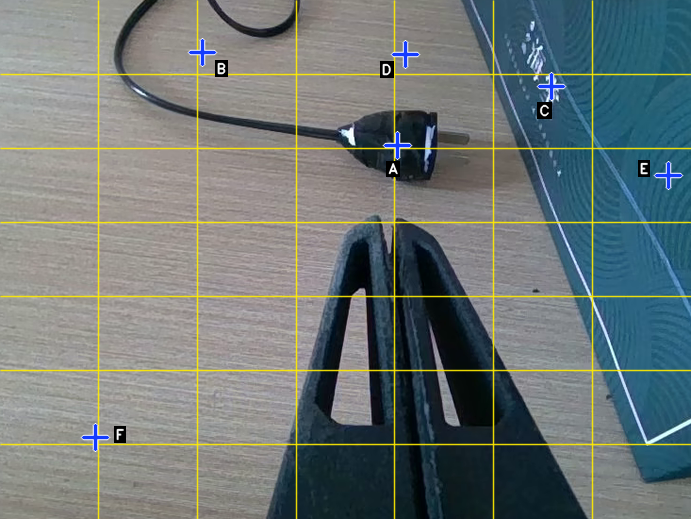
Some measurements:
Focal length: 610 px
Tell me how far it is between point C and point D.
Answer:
9.7 cm.
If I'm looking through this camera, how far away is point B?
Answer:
32.0 cm.
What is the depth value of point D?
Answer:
32.8 cm.
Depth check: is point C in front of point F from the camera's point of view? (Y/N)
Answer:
N.
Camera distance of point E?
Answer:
19.3 cm.
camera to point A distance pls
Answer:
26.9 cm.
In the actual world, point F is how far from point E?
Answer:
21.6 cm.
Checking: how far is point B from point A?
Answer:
12.6 cm.
